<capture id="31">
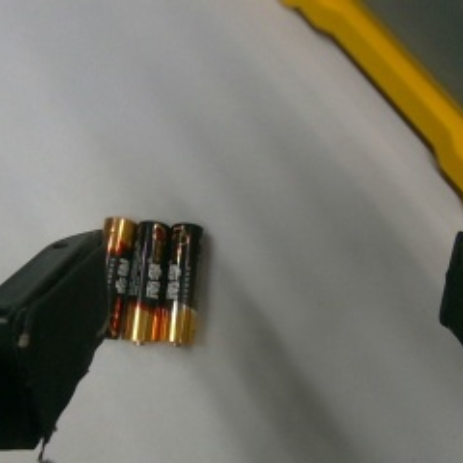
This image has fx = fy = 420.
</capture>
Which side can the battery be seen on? left
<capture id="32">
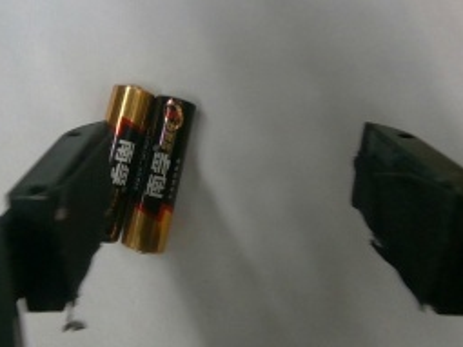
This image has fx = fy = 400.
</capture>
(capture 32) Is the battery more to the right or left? left
